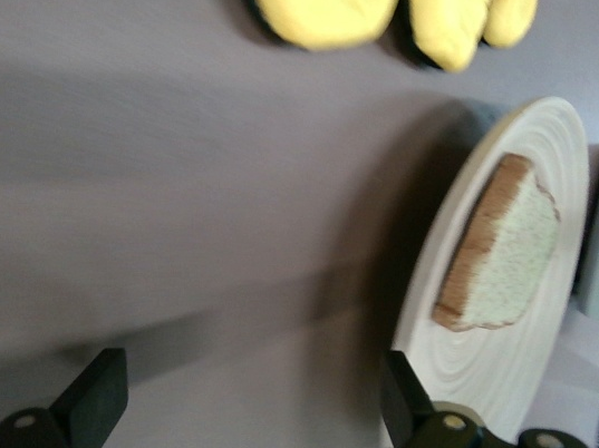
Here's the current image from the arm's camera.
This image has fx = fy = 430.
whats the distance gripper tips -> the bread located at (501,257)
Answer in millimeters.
152 millimeters

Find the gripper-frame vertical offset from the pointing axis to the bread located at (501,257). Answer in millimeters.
31 millimeters up

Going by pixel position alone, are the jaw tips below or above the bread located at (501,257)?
below

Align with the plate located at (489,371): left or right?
right

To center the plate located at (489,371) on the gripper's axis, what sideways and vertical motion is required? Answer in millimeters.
171 millimeters right / 76 millimeters down

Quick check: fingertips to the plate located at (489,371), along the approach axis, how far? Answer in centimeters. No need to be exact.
16 centimeters

